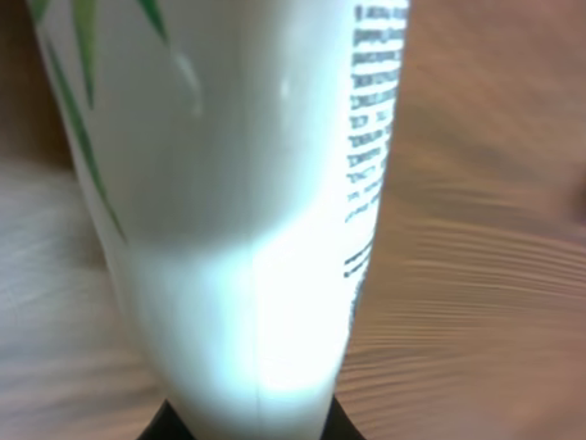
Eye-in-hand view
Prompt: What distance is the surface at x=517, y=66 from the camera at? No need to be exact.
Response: Roughly 7 in.

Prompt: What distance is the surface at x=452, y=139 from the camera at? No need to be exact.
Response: Roughly 7 in.

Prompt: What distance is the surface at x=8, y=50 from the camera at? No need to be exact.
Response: Roughly 3 in.

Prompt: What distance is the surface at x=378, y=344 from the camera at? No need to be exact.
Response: Roughly 9 in.

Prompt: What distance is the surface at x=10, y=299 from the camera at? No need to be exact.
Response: Roughly 4 in.

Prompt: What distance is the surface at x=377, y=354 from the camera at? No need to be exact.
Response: Roughly 9 in.

